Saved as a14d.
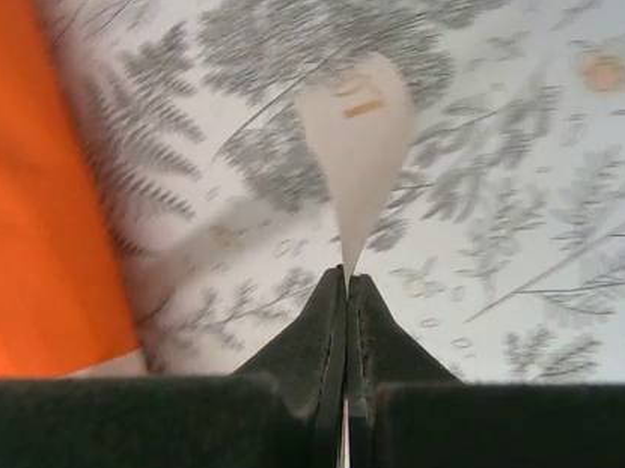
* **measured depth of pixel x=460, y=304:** 0.236 meters
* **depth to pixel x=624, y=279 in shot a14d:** 0.206 meters
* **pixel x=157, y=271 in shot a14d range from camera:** 0.303 meters
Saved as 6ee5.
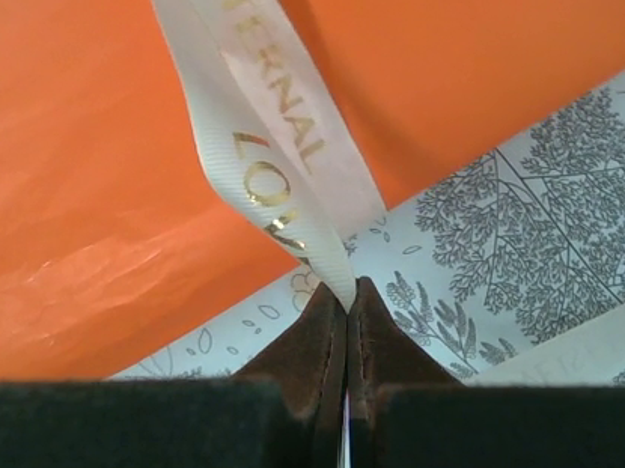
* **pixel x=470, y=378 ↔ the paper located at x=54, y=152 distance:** 0.181 meters
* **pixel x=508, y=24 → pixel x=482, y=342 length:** 0.129 meters
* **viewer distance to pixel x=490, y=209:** 0.239 meters
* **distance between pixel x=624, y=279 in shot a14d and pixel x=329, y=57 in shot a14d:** 0.142 meters
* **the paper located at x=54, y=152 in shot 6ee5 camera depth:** 0.195 meters
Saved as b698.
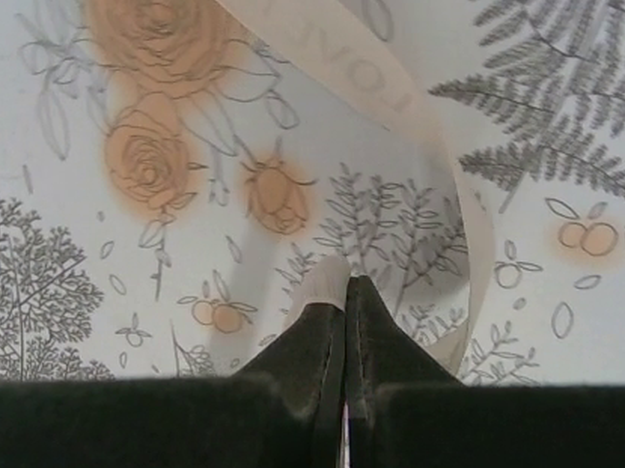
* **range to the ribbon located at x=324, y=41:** 0.142 meters
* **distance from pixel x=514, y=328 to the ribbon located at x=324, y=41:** 0.090 meters
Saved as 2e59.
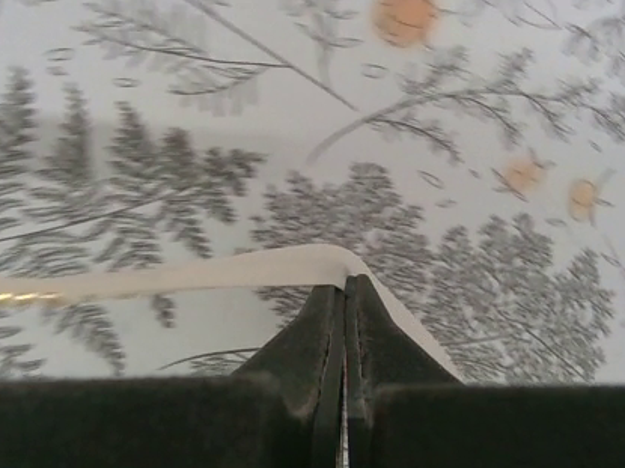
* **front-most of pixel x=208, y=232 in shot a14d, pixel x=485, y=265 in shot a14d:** pixel x=485, y=265 in shot a14d
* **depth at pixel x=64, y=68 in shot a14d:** 0.304 meters
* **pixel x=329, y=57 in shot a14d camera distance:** 0.240 meters
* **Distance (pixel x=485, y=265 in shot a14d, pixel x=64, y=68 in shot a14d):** 0.229 meters
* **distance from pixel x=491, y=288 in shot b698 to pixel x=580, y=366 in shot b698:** 0.033 meters
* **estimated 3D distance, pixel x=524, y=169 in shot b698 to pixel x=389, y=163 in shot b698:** 0.033 meters
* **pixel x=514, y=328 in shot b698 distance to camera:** 0.157 meters
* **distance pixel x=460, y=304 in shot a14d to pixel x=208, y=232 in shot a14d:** 0.122 meters
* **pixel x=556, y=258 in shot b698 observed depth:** 0.146 meters
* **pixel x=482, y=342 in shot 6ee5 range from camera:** 0.247 meters
